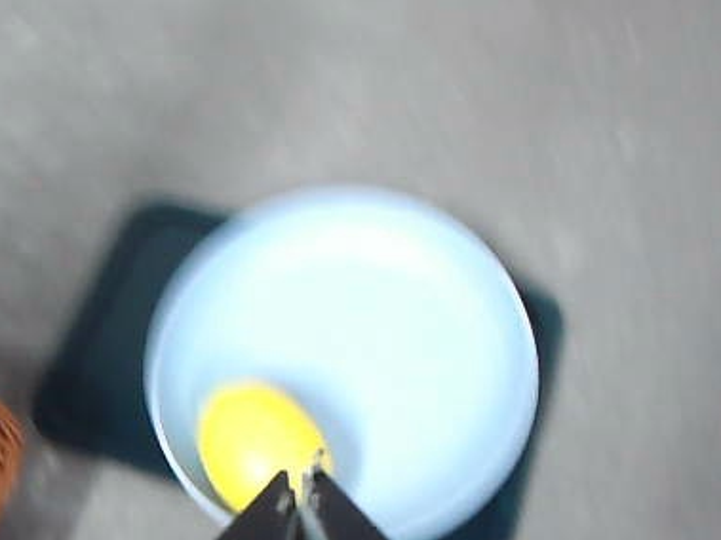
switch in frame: false
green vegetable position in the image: no green vegetable in this image
pixel of the plate: 400,329
depth to the surface at 413,318: 18 inches
distant one of the surface at 193,202, the lemon: the surface at 193,202
